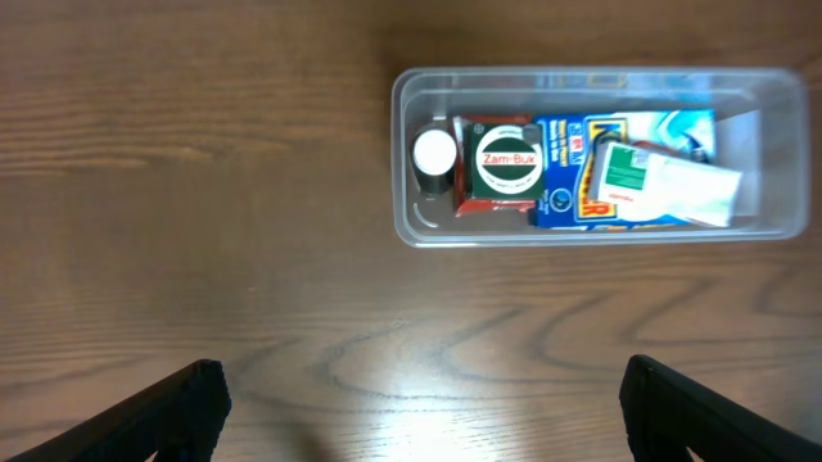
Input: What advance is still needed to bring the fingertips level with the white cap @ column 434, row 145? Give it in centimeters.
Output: In the gripper's forward direction, the gap from the tips to the white cap @ column 434, row 145 measures 21.3cm.
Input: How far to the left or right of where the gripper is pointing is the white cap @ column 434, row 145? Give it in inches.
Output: The lateral offset of the white cap @ column 434, row 145 from the gripper fingertips is 0.6in to the right.
